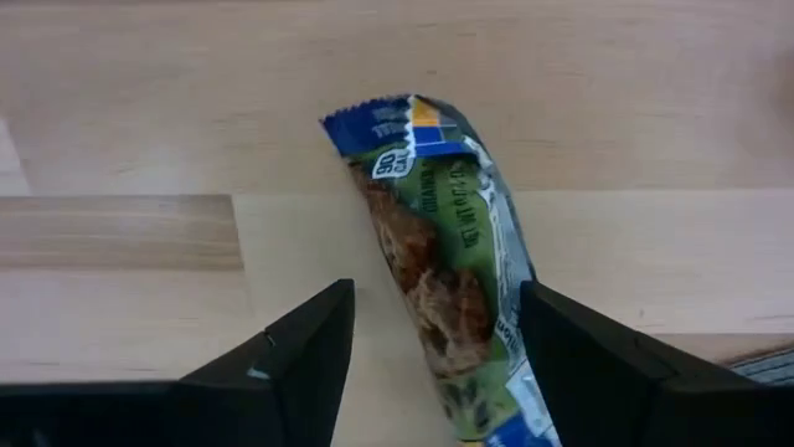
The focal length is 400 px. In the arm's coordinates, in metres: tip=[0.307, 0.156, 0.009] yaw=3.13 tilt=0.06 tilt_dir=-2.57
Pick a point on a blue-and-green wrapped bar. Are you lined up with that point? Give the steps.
Blue-and-green wrapped bar: at (448, 248)
Where the gripper would land: (437, 297)
Offset right in the picture: about -0.001 m
Offset up in the picture: about 0.023 m
Picture right, in the arm's axes = (cos(yaw), sin(yaw)) = (cos(3.13), sin(3.13)) = (-1.000, 0.012)
Picture up, in the arm's axes = (-sin(yaw), cos(yaw)) = (-0.012, -1.000)
Move = offset right * picture right + offset up * picture up = -0.001 * (-1.000, 0.012) + 0.023 * (-0.012, -1.000) = (0.001, -0.023) m
Goal = tip + move = (0.307, 0.156) + (0.001, -0.023) = (0.308, 0.133) m
Distance to move = sqrt(0.001^2 + (-0.023)^2) = 0.023 m
Lined up (within 0.02 m)? 0.023 >= 0.02, so no
